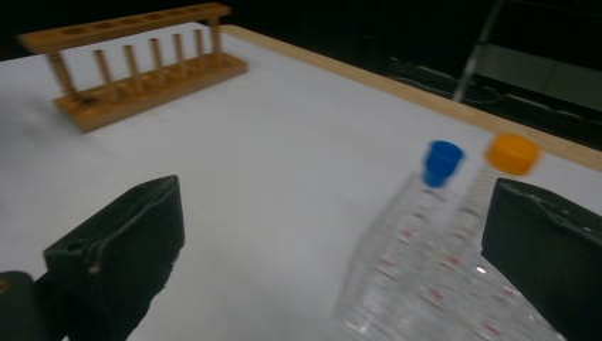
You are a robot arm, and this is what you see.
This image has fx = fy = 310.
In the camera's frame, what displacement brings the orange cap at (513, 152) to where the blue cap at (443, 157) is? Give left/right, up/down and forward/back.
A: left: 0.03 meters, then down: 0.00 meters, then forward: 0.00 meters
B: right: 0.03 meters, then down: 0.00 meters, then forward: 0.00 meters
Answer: A
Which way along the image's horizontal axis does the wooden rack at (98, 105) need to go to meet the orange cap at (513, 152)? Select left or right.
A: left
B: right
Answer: B
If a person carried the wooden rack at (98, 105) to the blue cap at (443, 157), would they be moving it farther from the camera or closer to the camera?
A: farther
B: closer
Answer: B
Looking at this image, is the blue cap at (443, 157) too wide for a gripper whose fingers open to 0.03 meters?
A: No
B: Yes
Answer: A
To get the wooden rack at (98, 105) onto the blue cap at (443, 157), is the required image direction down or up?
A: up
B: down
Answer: B
